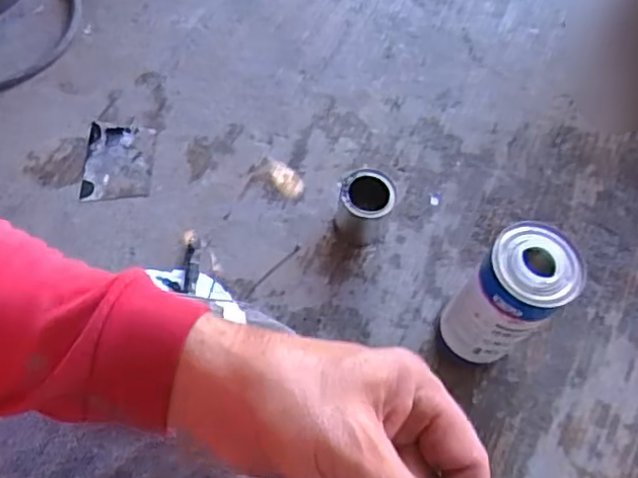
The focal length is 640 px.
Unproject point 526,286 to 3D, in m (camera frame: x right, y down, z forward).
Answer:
(0.186, 0.042, 0.580)

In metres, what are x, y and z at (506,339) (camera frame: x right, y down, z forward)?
(0.189, 0.102, 0.654)

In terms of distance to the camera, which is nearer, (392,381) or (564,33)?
(392,381)

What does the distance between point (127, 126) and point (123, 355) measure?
0.638m

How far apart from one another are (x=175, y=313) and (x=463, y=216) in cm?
60.3

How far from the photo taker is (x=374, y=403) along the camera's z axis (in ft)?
0.891

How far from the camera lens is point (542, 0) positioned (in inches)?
40.55

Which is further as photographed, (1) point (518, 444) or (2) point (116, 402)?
(1) point (518, 444)

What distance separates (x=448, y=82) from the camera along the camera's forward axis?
3.064 feet

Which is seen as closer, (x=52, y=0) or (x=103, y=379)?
(x=103, y=379)

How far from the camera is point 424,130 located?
35.25 inches

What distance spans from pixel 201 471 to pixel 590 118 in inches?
29.32

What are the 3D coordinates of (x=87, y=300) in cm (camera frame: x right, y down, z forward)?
(-10.7, 2.8, 29.0)

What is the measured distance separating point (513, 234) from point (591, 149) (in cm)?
36.9

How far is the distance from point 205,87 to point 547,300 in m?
0.551

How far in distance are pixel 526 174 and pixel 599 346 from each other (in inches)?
9.45

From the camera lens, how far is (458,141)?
888 millimetres

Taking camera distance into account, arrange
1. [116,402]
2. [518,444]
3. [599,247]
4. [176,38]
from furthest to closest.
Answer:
[176,38]
[599,247]
[518,444]
[116,402]

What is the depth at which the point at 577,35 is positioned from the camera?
1.011 meters

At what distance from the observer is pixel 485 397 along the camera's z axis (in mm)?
729

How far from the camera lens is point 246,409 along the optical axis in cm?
26.7

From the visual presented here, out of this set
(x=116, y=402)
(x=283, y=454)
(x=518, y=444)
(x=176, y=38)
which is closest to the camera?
(x=283, y=454)

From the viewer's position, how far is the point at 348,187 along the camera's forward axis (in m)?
0.773
